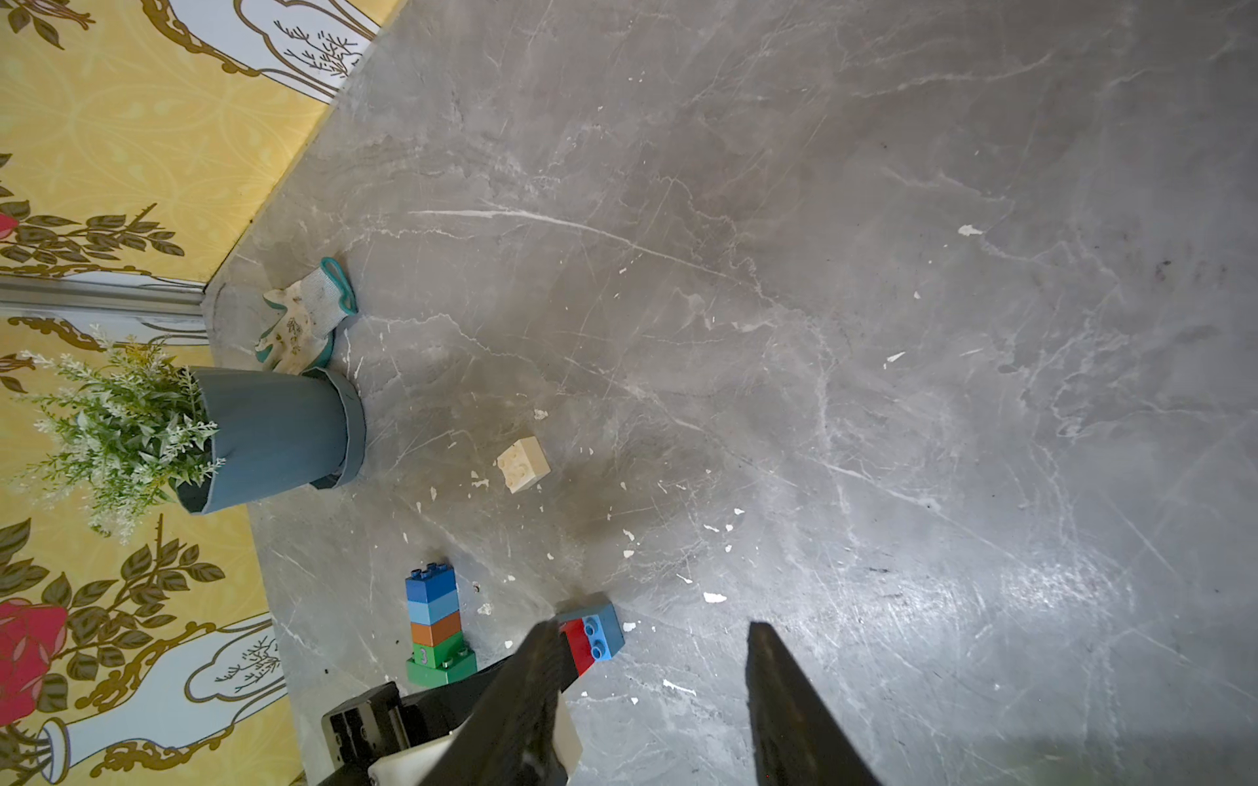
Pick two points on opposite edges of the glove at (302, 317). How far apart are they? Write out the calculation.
Actual size ≈ 10.8 cm
Endpoints: (285, 287), (327, 361)
Size in the image = sqrt((327 - 285)^2 + (361 - 287)^2) = 85 px
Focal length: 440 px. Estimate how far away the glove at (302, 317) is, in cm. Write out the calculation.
Depth = focal length * actual size / size in the image = 440 * 10.8 / 85 = 55.9 cm
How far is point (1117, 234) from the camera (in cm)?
20.6
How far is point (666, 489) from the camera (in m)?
0.32
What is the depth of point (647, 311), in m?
0.33
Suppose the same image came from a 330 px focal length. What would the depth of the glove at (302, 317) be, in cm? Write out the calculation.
Depth = focal length * actual size / size in the image = 330 * 10.8 / 85 = 41.9 cm
